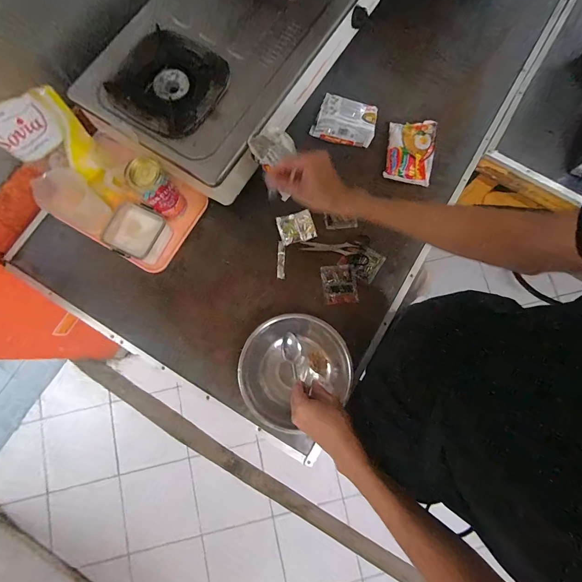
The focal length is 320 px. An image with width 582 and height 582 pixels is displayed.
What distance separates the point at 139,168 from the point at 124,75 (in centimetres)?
22.8

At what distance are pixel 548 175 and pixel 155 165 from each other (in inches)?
34.64

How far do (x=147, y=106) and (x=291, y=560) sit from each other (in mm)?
1682

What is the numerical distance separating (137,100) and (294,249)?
445 millimetres

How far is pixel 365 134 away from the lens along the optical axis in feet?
2.481

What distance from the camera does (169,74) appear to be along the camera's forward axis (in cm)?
66.7

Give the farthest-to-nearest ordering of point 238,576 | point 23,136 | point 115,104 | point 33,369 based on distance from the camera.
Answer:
point 33,369
point 238,576
point 115,104
point 23,136

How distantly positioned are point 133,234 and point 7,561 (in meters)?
1.496

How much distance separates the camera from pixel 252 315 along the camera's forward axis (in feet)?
2.307

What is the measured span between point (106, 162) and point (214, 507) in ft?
4.522

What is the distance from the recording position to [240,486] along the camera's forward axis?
4.525 ft

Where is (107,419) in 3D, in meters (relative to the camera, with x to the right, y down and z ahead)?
(-0.815, 0.570, 1.435)

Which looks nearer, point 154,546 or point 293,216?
point 293,216

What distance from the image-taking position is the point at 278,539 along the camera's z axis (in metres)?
1.366

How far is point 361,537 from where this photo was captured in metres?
1.368

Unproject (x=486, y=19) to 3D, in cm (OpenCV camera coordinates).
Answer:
(52.5, -73.0, 85.9)

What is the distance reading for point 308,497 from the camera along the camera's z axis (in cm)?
139.5

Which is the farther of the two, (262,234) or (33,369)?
(33,369)

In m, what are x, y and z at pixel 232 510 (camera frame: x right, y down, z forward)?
(-0.246, 0.918, 1.363)

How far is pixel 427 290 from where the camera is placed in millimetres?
736

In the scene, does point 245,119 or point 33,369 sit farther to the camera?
point 33,369

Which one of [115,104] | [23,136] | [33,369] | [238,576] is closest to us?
[23,136]

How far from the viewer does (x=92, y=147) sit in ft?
2.046
